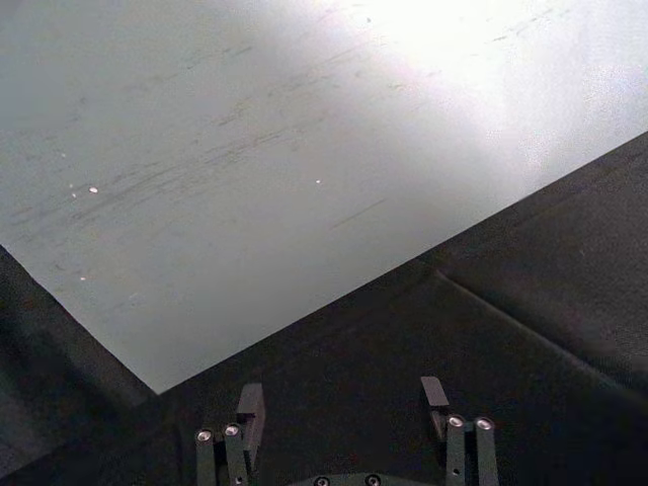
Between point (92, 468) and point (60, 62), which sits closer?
point (92, 468)

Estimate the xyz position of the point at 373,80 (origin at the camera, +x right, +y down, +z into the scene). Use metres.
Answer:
(0.080, -0.263, 0.669)

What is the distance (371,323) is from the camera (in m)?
0.372

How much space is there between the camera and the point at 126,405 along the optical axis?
1.871 feet

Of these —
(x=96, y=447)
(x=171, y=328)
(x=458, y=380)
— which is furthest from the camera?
(x=171, y=328)

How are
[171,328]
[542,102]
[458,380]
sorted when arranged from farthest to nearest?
[542,102], [171,328], [458,380]

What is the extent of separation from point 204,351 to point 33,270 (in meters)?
0.295

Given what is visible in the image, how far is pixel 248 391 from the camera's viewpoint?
169 millimetres

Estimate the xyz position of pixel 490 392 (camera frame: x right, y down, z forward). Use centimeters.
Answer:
(11.2, 10.6, 27.0)

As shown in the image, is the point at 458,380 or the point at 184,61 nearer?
the point at 458,380

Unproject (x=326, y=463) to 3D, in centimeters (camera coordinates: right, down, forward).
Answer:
(0.1, 15.2, 26.7)

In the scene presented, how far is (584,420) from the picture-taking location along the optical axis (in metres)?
0.234

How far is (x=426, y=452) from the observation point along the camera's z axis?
9.85 inches

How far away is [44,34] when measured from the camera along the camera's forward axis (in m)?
0.515

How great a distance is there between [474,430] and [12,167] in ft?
2.133

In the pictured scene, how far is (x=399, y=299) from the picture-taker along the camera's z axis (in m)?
0.388

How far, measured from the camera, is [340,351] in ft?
1.163

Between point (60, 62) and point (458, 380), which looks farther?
point (60, 62)

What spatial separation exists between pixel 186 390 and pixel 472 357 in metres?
0.264

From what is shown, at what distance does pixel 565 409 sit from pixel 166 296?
1.924 ft

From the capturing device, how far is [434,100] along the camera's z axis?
0.718 metres

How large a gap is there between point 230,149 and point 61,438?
469 mm

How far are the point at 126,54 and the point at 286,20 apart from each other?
0.235 meters
